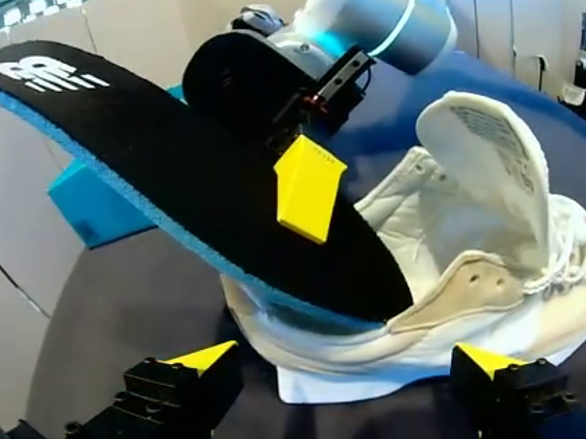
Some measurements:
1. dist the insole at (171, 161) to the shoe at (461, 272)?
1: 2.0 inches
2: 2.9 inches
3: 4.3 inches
3
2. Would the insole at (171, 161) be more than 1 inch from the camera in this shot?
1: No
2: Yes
2
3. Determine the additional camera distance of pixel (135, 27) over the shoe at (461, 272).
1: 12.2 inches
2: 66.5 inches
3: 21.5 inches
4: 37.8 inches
2
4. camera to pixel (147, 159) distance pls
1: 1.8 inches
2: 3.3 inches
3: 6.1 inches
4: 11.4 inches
2
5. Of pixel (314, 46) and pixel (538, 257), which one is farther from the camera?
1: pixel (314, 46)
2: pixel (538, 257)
1
